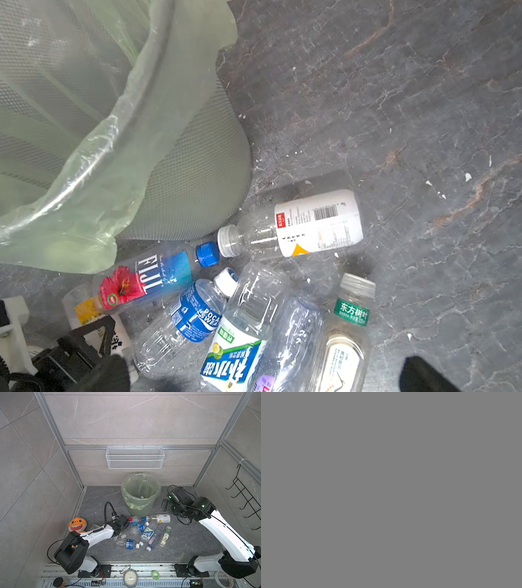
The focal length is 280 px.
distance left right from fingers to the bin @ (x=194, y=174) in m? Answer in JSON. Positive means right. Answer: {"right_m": -0.071}
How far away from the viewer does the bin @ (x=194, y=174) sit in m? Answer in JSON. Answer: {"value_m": 0.259}
